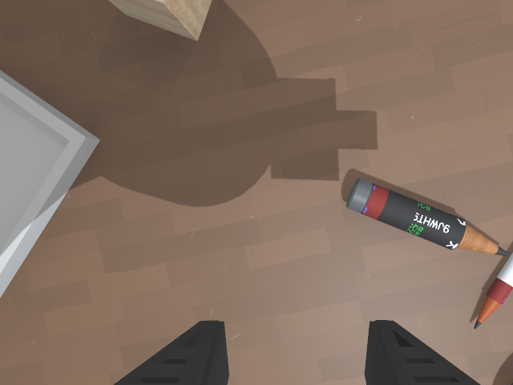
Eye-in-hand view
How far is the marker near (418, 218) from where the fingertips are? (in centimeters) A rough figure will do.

Roughly 12 centimeters.

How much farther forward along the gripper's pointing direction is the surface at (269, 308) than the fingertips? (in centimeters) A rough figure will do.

Still 10 centimeters.

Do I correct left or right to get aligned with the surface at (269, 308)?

From what I can see, left.

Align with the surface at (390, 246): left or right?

Easy: right.

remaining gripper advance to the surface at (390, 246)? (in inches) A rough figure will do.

Approximately 4 inches.

